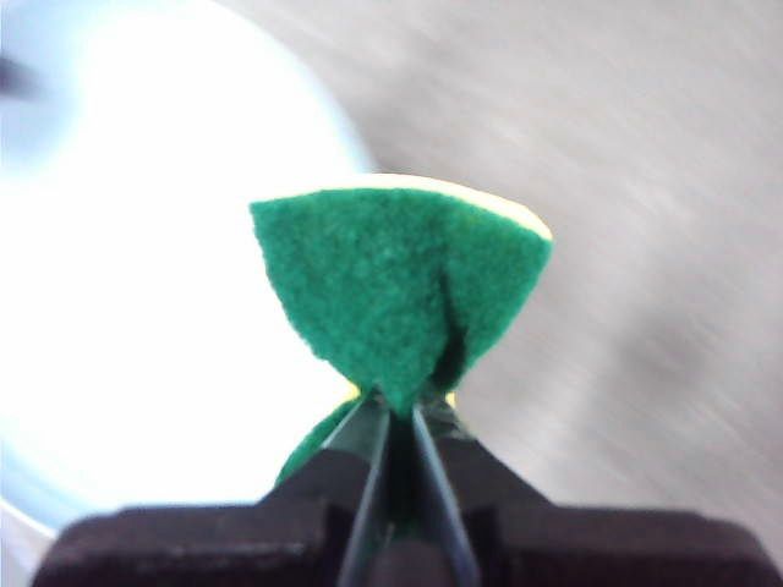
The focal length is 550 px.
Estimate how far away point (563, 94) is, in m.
0.39
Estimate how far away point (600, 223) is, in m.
0.34
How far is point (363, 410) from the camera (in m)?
0.11
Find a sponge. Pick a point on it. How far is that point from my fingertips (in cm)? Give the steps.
Where the fingertips would meet: pixel (400, 398), depth ≈ 13.4 cm
Sponge: pixel (400, 274), depth ≈ 11.9 cm
Ahead = object depth − fingertip depth = 11.9 − 13.4 = -1.5 cm
Right of the fingertips ≈ 0.0 cm
Down from the fingertips ≈ -3.0 cm
Distance = √(ahead² + right² + down²) = √((-1.5)² + 0.0² + (-3.0)²) = 3.4 cm
